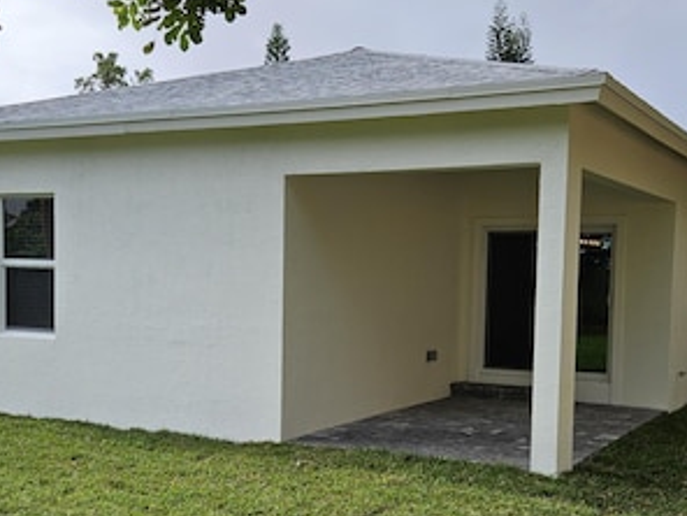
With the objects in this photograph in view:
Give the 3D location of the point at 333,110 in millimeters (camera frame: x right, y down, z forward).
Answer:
(-76, -1088, 7159)

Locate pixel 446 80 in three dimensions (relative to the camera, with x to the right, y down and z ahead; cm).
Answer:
(79, -135, 736)

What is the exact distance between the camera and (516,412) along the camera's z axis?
9.56 metres

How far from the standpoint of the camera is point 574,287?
6715mm

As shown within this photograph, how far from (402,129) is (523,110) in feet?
3.09

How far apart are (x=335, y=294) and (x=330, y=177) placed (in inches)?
40.4

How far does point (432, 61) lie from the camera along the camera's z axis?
349 inches

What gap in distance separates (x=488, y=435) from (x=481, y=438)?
141 mm

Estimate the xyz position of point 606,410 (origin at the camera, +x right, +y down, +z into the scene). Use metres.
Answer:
(2.81, 1.62, 9.88)

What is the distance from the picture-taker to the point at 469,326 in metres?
11.1

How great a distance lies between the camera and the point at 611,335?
406 inches

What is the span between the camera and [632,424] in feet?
29.3

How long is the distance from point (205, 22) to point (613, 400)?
7.98 m

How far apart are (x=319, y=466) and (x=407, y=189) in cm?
382

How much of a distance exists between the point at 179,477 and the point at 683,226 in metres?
6.34

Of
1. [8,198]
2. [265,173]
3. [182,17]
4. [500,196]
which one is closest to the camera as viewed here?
[182,17]

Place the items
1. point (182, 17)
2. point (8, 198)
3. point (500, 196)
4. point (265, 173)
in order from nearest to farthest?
1. point (182, 17)
2. point (265, 173)
3. point (8, 198)
4. point (500, 196)

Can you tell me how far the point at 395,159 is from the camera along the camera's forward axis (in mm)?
7188

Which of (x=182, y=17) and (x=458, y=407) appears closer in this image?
(x=182, y=17)

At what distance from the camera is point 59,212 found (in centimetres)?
874

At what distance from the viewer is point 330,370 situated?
839 centimetres

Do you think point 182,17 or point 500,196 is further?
point 500,196
